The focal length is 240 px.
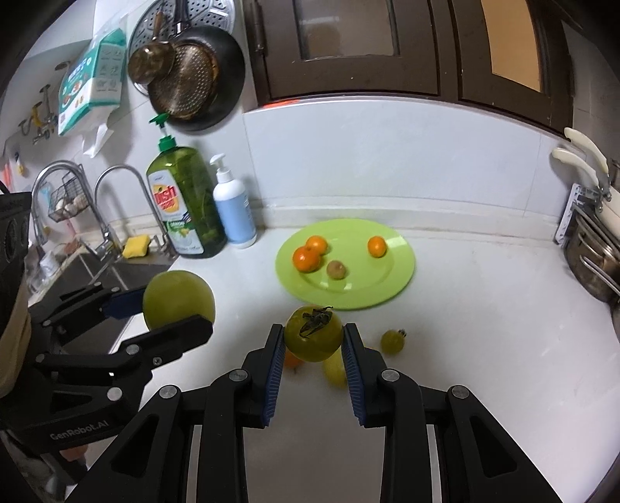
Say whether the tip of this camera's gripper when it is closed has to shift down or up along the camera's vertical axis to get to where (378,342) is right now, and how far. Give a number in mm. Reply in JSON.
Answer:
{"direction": "down", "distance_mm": 56}

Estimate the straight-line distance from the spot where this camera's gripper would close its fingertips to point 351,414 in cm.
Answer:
14.4

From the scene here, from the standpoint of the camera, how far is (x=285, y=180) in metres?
0.446

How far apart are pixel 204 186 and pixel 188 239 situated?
0.106m

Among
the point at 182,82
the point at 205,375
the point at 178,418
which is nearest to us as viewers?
the point at 178,418

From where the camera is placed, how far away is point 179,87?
0.286 meters

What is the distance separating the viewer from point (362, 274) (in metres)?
0.360

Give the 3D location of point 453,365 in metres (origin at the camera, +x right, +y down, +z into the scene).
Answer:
(0.164, 0.117, 0.228)

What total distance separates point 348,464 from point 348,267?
0.279 metres

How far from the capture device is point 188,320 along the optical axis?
0.358 feet

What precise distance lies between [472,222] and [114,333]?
73.0cm

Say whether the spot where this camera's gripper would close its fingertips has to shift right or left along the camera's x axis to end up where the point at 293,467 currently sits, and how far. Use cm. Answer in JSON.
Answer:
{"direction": "left", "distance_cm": 2.0}

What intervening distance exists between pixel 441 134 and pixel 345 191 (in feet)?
0.709

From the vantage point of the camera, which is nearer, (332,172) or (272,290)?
(272,290)

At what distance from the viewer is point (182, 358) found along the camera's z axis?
0.274 meters

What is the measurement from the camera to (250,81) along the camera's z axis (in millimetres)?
354

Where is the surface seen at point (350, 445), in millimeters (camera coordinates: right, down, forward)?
(36, 174, 182)

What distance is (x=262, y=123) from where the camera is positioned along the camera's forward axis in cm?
37.2

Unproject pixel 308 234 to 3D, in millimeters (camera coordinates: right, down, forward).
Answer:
(-9, -58, 434)

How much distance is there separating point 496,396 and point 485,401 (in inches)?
0.74

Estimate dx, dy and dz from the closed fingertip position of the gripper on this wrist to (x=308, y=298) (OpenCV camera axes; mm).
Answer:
(-8, 6, 189)

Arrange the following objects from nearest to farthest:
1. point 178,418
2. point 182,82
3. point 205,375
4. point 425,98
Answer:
1. point 178,418
2. point 205,375
3. point 182,82
4. point 425,98

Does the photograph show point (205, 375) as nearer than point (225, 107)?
Yes

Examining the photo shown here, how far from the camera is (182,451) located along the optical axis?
48 millimetres

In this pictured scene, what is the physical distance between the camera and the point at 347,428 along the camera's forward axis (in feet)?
0.645

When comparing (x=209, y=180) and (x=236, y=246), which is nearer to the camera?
(x=209, y=180)

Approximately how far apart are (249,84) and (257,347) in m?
0.466
